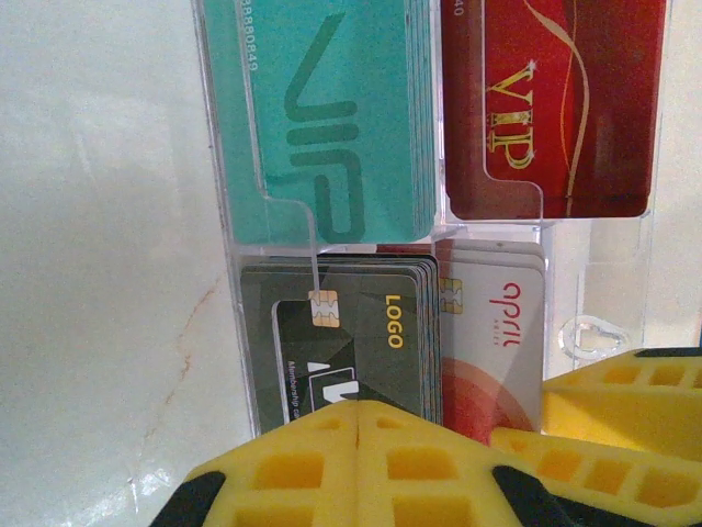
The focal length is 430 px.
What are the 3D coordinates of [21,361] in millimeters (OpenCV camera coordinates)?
(-71, 21, 91)

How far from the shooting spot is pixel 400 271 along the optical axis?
114mm

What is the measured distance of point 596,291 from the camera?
514 millimetres

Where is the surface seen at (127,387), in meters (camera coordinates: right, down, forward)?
(-0.057, 0.032, 0.109)

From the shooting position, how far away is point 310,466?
71mm

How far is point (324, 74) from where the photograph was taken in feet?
0.355

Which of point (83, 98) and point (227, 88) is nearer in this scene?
point (83, 98)

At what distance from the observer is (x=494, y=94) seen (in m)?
0.127

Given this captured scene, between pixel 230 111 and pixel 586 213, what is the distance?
0.106m

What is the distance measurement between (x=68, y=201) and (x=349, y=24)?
77 mm

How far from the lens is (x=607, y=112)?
0.393ft

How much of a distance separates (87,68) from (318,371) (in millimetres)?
97

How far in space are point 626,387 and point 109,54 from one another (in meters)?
0.165

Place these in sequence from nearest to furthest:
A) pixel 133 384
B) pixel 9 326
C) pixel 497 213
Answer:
pixel 9 326, pixel 133 384, pixel 497 213

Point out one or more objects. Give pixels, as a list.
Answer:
- clear tray (599, 257)

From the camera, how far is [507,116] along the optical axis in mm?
127

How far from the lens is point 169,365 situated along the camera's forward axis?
0.118 metres

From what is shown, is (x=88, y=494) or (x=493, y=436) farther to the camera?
(x=493, y=436)
